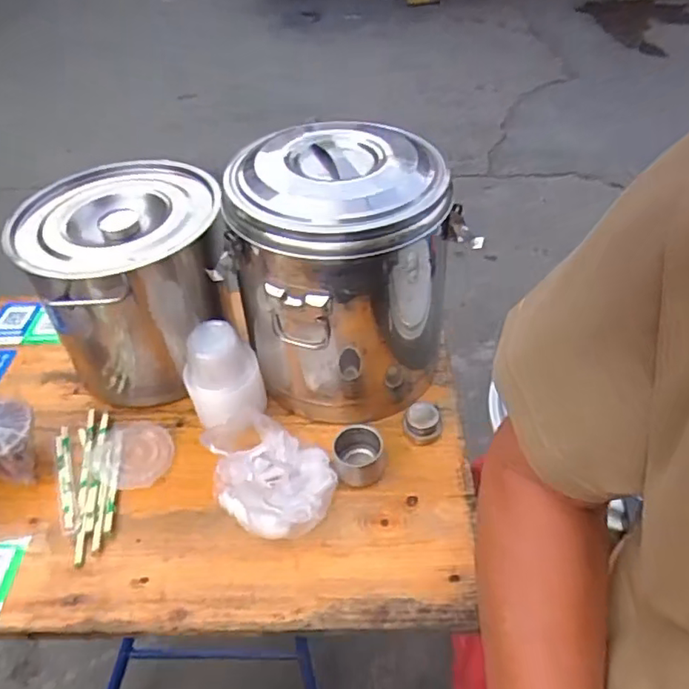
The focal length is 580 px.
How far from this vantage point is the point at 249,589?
78.0cm

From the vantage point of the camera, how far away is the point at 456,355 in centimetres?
201.7

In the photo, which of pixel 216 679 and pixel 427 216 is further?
pixel 216 679

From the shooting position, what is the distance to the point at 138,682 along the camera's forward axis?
1372 mm

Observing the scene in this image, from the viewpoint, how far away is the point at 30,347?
1.099 meters

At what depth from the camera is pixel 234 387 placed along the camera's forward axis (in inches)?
34.39

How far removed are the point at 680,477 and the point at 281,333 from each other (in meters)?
0.613

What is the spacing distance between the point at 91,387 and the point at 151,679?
0.744 metres

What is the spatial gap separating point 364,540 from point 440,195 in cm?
46.7

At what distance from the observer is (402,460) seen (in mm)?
905

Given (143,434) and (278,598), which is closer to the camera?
(278,598)

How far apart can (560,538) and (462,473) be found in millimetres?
492

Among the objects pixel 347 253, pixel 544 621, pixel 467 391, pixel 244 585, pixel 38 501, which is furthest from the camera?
pixel 467 391

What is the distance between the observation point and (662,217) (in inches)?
9.61

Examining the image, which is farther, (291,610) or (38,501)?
(38,501)

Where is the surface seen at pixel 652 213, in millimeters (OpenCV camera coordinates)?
(138, -59, 253)

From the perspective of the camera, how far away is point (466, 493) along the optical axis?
2.816 ft

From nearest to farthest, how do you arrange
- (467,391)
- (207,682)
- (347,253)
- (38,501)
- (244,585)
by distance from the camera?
(347,253), (244,585), (38,501), (207,682), (467,391)

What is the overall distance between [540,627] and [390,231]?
0.459 meters

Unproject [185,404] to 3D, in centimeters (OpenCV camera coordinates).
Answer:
(-26.6, 9.3, 99.2)

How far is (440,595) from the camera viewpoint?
2.513 ft

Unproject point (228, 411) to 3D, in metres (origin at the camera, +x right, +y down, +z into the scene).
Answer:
(-0.173, 0.094, 0.888)

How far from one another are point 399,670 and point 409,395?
739mm
